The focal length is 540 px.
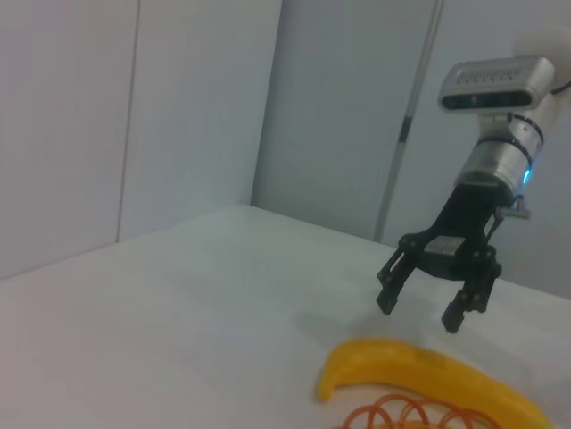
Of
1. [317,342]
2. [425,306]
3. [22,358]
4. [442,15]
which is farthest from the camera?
[442,15]

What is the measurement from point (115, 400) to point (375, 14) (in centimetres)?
65.1

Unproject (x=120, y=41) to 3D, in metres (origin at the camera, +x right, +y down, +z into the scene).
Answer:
(-0.161, -0.178, 0.557)

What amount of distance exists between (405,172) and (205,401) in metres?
0.539

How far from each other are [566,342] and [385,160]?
35.6cm

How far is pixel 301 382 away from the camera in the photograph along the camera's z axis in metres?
0.440

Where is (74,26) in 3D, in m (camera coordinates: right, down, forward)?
(-0.186, -0.173, 0.499)

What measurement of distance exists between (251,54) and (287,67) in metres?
0.093

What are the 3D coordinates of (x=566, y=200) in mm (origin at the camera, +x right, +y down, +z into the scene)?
(402, -23, 771)

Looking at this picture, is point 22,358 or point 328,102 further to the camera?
point 328,102

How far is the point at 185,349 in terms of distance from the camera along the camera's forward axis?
0.456 m

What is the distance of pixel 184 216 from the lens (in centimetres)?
76.5

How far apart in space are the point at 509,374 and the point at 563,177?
1.206 feet

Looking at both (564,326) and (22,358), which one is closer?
(22,358)

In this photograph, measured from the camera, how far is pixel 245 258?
68.1 centimetres

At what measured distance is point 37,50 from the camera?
0.471m

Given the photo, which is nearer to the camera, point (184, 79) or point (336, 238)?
point (184, 79)

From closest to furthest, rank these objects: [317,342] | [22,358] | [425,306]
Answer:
[22,358], [317,342], [425,306]

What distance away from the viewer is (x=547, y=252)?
31.08 inches

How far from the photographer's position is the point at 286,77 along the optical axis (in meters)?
0.874

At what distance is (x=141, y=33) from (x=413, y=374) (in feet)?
1.420

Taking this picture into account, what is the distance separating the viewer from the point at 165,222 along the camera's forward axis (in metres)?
0.728

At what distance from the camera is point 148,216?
0.688 m
